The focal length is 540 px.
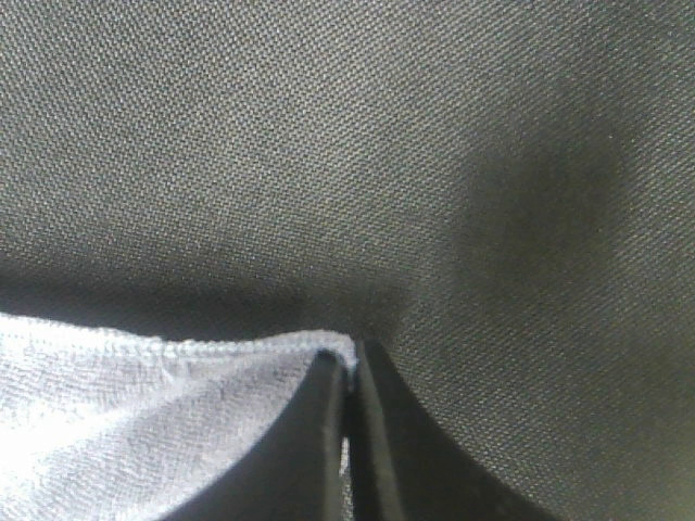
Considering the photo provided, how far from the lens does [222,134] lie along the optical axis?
0.15 m

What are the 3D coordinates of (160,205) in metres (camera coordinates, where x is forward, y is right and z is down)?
(0.148, -0.051, -0.010)

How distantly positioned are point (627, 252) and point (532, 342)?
0.121 ft

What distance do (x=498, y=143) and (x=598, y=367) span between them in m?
0.07

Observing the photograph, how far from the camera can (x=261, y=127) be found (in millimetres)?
149

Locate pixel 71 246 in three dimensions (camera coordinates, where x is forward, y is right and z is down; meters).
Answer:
(0.148, -0.075, 0.001)

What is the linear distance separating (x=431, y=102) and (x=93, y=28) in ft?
0.30

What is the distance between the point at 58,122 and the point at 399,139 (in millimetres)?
92

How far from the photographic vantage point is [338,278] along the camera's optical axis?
0.15 m

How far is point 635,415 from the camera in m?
0.16

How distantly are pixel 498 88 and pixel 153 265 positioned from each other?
0.11 m

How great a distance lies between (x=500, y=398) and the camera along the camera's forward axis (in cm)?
15.4

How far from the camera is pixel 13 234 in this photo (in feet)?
0.48

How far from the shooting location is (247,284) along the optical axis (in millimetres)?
150

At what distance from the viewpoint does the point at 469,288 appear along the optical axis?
15.3 centimetres

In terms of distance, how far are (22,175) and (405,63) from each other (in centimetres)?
10.7

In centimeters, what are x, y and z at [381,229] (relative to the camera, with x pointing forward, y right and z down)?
(15.1, 0.9, -0.3)

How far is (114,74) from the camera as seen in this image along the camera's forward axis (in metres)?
0.15
